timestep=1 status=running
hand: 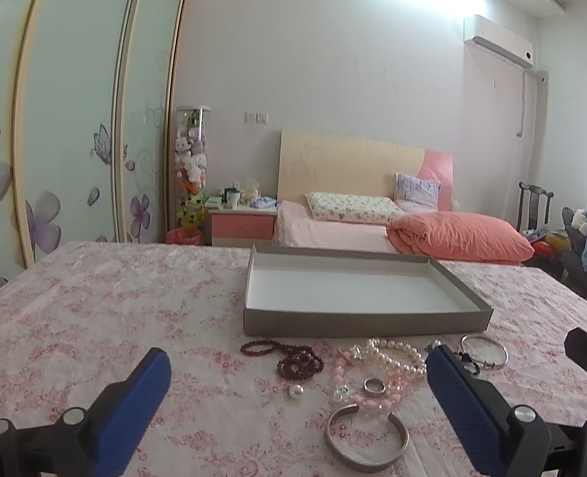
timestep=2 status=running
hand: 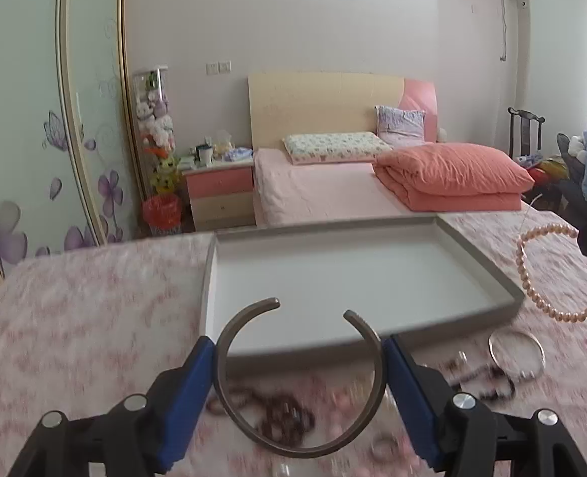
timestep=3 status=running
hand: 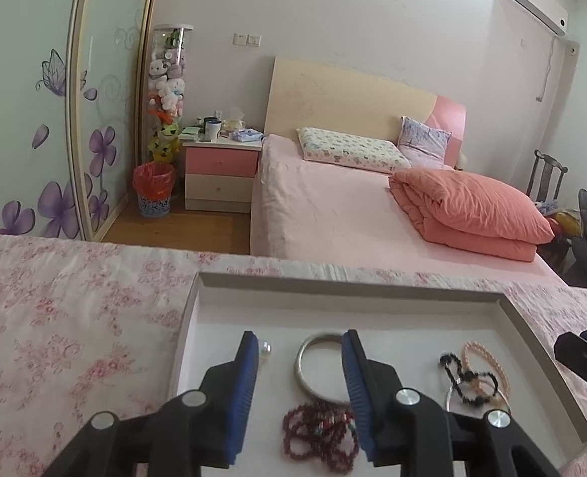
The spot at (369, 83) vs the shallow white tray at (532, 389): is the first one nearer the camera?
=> No
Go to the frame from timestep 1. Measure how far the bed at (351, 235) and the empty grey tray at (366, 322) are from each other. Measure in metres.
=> 1.44 m
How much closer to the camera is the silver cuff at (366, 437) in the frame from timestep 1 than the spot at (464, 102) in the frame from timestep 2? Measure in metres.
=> 2.07 m
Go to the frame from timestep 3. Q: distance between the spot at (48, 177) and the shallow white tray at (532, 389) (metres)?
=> 1.48 m
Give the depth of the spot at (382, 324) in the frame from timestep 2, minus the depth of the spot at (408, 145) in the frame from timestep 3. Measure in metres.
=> -1.68 m
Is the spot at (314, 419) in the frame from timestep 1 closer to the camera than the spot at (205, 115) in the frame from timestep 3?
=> Yes
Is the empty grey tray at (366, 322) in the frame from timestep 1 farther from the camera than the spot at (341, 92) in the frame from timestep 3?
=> No
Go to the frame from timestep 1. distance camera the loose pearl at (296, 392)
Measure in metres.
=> 0.24 m
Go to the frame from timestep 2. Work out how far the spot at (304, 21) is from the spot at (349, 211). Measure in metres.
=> 1.56 m
